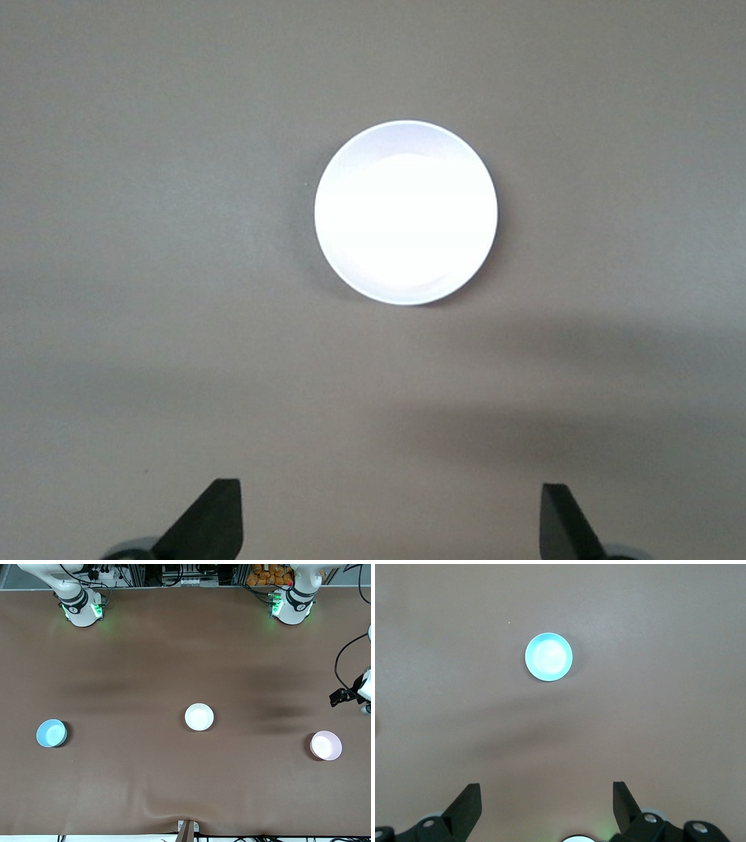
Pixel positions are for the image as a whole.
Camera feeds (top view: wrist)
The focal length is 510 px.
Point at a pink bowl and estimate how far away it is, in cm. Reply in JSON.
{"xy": [407, 214], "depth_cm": 37.2}
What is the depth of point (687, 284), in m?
0.375
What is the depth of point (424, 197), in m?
0.370
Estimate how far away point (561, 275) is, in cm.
37.8
